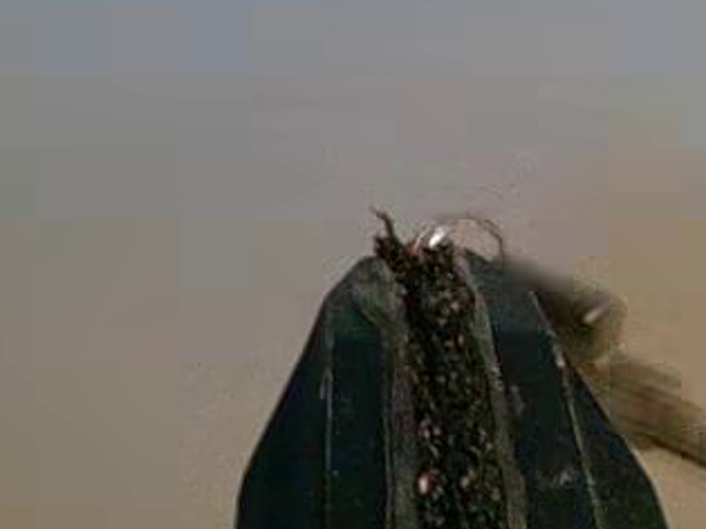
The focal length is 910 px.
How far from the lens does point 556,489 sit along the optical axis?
7.5 centimetres

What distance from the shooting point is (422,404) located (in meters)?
0.082

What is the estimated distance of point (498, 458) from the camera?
7.7 centimetres

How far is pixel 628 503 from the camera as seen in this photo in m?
0.077

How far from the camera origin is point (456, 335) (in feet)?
0.289

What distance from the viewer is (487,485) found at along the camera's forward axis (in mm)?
76

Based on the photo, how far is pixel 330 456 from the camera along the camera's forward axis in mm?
78

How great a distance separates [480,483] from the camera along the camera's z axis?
76mm

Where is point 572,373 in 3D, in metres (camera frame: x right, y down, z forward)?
(0.020, 0.010, 0.087)

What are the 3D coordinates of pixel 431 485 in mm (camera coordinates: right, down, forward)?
(6, 18, 76)

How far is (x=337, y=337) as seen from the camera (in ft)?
0.292

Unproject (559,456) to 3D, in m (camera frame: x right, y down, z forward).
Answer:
(0.017, 0.016, 0.078)
